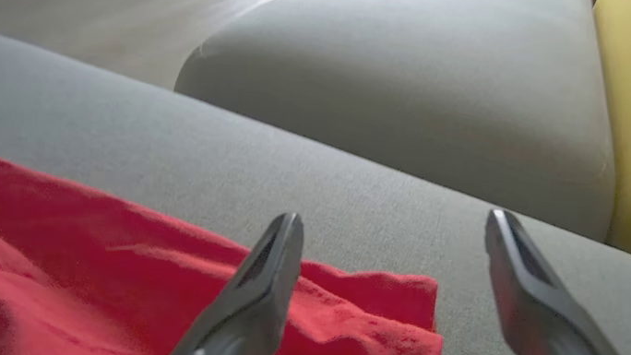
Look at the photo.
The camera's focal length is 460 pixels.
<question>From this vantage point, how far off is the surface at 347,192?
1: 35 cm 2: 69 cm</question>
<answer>1</answer>
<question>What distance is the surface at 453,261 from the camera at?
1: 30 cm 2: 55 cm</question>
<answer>1</answer>
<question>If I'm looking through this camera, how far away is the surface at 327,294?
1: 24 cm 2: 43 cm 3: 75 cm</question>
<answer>1</answer>
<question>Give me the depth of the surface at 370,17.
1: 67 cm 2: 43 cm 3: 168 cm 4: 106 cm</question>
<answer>1</answer>
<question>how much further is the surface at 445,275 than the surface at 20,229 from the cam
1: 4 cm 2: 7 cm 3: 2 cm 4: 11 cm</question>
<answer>1</answer>
